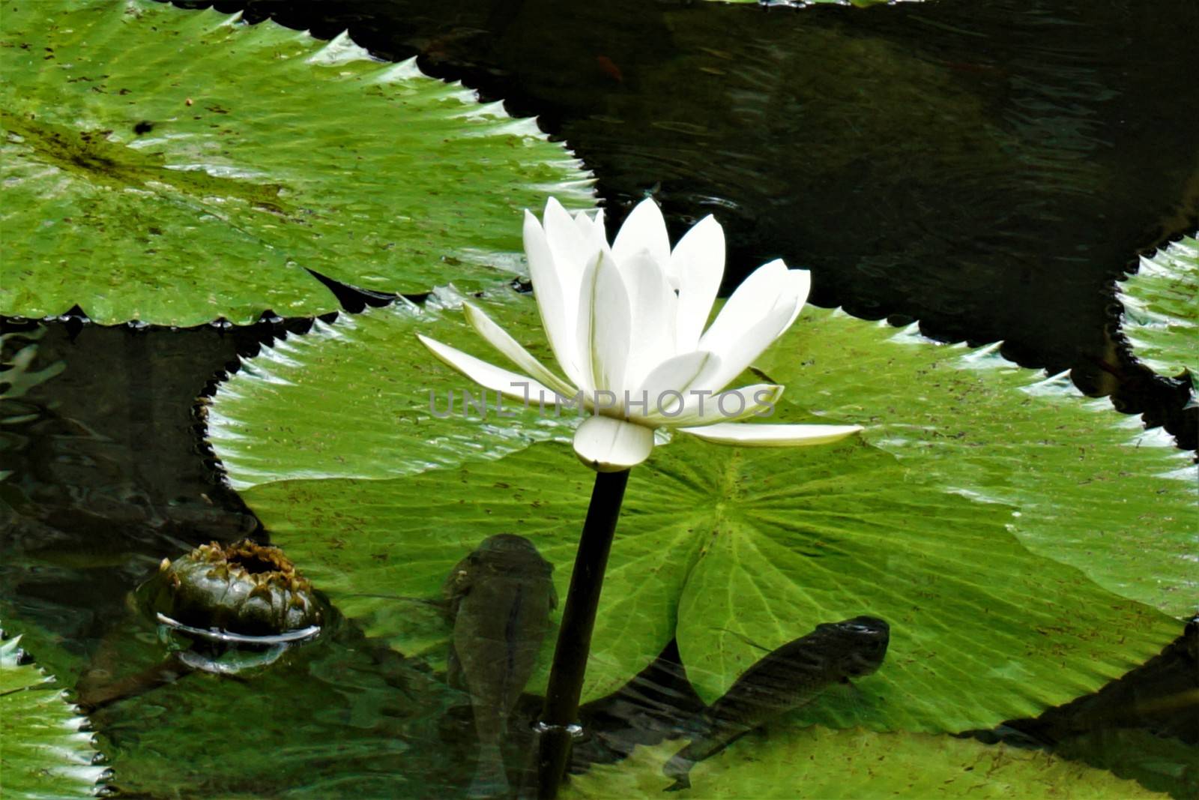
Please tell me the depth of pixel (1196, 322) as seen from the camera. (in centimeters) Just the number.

81.8

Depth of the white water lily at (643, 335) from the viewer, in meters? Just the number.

0.527

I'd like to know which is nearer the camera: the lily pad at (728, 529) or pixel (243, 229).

lily pad at (728, 529)

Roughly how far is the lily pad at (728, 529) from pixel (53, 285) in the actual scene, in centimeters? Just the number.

29.1

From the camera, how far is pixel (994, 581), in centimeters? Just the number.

64.6

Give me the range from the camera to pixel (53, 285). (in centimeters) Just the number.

73.1

